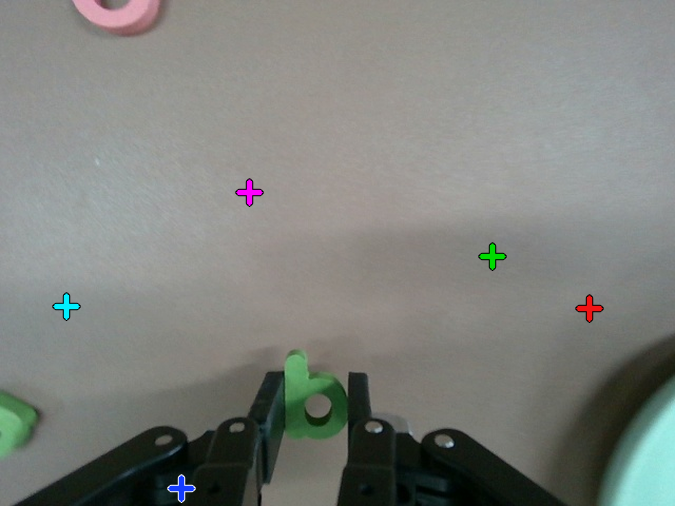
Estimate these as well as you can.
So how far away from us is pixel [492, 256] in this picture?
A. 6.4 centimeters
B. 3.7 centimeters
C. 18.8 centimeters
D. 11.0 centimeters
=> C
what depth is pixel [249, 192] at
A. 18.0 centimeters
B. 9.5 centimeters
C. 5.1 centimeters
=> A
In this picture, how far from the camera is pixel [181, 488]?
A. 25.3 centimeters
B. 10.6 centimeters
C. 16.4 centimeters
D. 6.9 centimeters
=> B
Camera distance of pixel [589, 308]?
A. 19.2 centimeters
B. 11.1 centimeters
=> A
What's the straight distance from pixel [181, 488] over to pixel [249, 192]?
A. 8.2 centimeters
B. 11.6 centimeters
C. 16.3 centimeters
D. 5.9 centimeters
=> B
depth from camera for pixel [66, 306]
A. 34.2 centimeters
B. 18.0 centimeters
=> B
